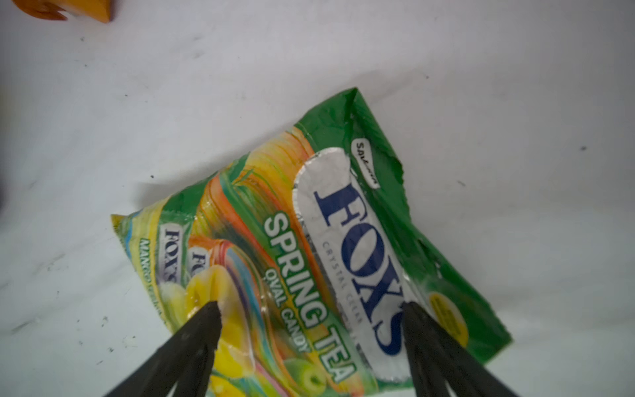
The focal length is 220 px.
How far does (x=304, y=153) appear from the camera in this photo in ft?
0.292

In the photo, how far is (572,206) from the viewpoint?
0.301ft

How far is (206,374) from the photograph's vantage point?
3.34 inches

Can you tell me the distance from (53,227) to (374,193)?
0.719 ft

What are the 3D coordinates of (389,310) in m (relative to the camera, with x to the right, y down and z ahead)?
(0.031, 0.044, 0.088)

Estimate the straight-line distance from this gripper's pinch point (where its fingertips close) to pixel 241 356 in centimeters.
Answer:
3.6

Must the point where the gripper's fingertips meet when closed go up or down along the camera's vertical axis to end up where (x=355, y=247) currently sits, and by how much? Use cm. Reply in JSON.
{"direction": "up", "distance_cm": 3.0}

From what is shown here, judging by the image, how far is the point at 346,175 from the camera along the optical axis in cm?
8.7

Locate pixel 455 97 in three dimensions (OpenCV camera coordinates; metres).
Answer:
(0.062, -0.037, 0.094)

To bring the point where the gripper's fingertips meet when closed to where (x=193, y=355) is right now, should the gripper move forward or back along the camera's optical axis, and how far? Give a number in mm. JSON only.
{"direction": "back", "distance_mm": 19}

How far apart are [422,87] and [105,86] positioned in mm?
172

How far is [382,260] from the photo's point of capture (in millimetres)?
87

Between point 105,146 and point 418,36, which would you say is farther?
point 105,146

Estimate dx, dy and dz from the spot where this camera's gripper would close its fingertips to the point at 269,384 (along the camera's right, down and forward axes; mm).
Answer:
(-19, 31, 4)

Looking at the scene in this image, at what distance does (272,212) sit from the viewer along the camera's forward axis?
9.1 cm

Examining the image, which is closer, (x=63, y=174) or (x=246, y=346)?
(x=246, y=346)

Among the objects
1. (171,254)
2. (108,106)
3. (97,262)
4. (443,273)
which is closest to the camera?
(443,273)

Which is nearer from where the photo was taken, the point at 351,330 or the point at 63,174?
the point at 351,330

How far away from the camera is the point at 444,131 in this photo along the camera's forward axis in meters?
0.097

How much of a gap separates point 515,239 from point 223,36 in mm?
162

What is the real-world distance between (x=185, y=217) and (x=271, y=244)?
4.4 cm

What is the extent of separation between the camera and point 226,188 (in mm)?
96

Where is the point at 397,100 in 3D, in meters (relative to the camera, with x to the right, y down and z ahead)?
(0.039, -0.037, 0.099)

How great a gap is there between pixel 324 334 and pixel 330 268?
2.6 cm

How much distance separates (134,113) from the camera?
0.127 metres

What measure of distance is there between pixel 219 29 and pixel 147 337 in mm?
189

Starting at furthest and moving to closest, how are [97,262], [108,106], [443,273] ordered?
[97,262], [108,106], [443,273]
